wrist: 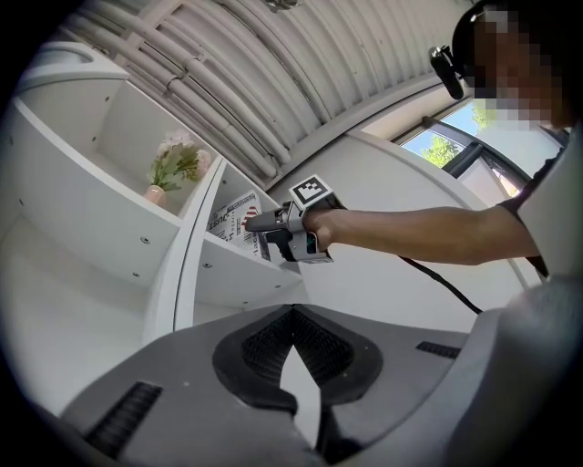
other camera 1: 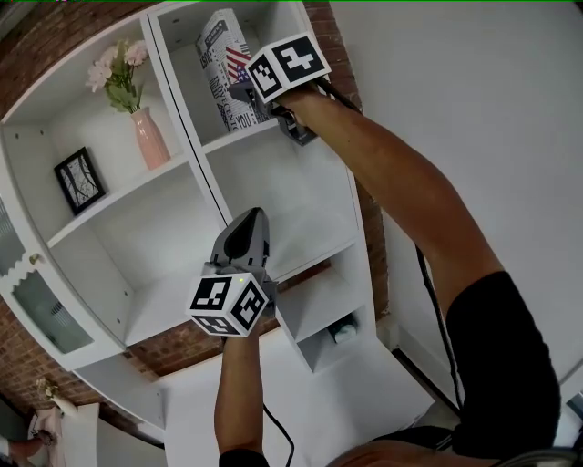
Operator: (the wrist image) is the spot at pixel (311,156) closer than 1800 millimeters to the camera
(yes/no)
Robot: Yes
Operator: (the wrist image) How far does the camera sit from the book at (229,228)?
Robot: The estimated depth of the book at (229,228) from the camera is 343 millimeters.
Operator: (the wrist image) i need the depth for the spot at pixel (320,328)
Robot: The picture puts the spot at pixel (320,328) at a depth of 73 millimeters.
